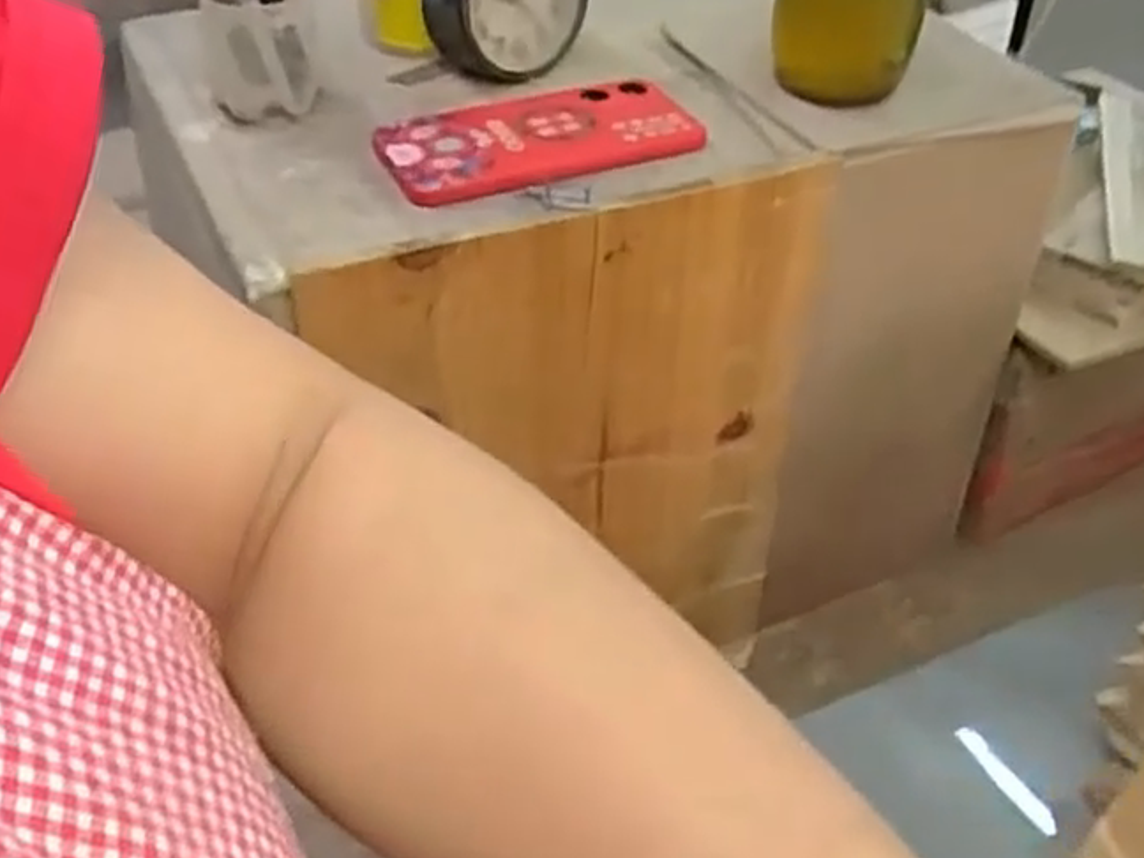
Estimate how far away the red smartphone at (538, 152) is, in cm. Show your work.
Edges: (385, 172), (689, 112)
Actual size across the view ~ 16.0 cm
Apparent size = sqrt((689 - 385)**2 + (172 - 112)**2) = 310 px
Focal length ~ 1190 px
Distance = focal length * actual size / apparent size = 1190 * 16.0 / 310 = 61.4 cm
